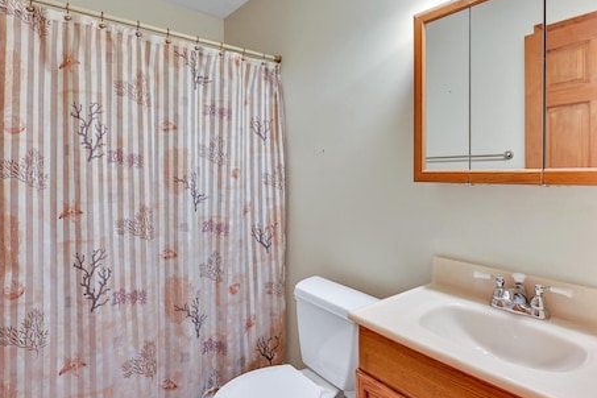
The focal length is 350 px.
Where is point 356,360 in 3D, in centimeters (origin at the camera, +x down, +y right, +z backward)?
(63, 23, -141)

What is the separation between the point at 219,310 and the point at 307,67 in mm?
1414

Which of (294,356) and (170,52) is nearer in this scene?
(170,52)

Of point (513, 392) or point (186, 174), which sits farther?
point (186, 174)

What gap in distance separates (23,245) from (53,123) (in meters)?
0.51

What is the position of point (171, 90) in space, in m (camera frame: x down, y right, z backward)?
(-0.55, -0.64, -1.72)

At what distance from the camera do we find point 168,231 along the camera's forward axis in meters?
1.76

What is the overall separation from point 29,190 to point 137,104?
57 centimetres

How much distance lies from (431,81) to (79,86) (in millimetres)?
1457

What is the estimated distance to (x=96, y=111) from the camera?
1.53 m

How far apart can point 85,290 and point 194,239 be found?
0.51m

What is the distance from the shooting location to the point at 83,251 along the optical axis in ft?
5.03

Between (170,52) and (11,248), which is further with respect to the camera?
(170,52)

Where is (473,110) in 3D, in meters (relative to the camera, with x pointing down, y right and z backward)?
(-0.31, 0.60, -1.16)

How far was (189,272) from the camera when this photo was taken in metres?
1.82

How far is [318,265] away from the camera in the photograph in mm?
1883

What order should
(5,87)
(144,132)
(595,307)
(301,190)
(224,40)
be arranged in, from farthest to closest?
1. (224,40)
2. (301,190)
3. (144,132)
4. (5,87)
5. (595,307)

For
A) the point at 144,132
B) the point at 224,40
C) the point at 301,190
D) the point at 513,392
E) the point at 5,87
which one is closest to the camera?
the point at 513,392

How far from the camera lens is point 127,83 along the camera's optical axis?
159 cm

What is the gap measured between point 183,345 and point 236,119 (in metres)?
1.23

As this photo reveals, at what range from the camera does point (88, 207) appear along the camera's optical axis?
60.5 inches

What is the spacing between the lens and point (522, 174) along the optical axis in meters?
1.02

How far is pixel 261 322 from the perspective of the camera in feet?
6.81
